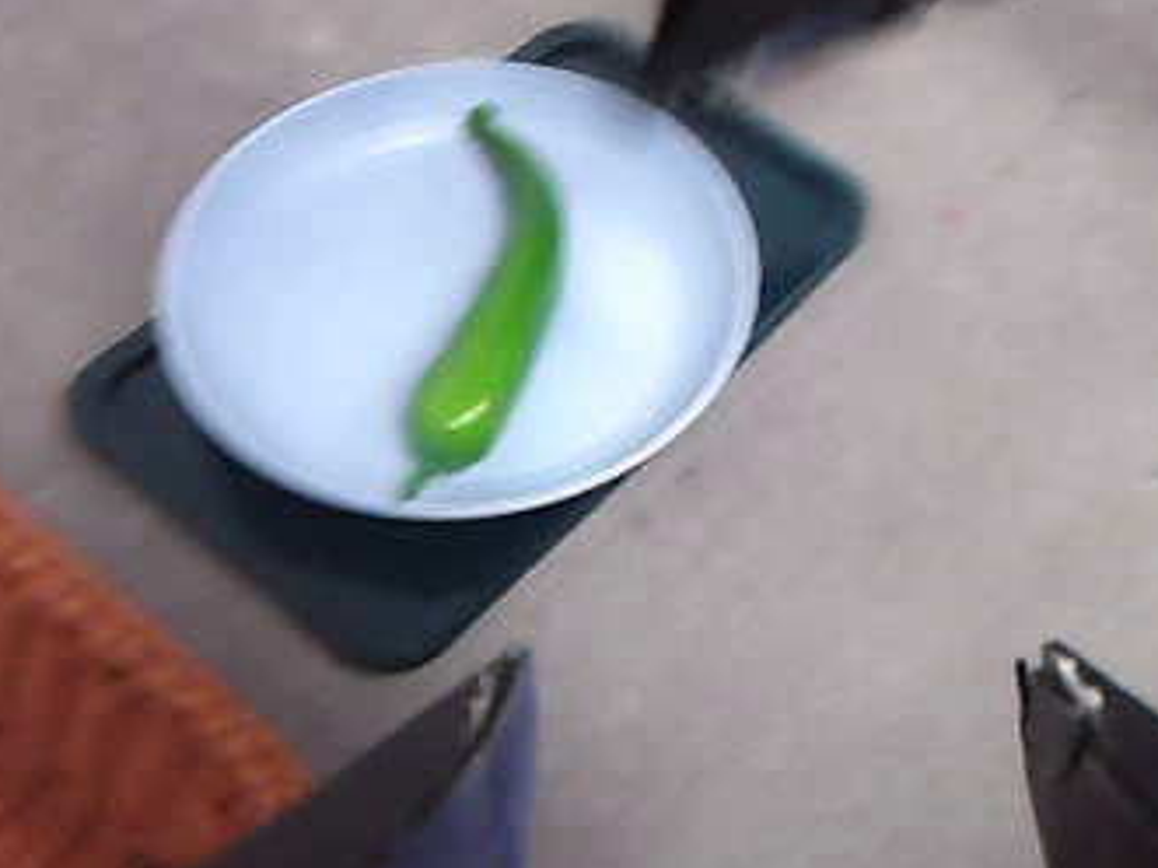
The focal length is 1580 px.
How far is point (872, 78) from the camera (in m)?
0.66
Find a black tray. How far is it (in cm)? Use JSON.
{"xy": [383, 589], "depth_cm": 50.5}
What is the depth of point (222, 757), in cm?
40.9
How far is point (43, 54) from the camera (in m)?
0.63
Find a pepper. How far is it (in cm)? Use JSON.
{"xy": [467, 393], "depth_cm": 52.4}
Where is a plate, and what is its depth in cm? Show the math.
Pixel: (327, 253)
Endpoints: (155, 290), (757, 290)
Apparent size = 757 - 155 = 602 px
True size ≈ 20.6 cm
Depth = focal length * true size / apparent size = 1580 * 20.6 / 602 = 54.1 cm
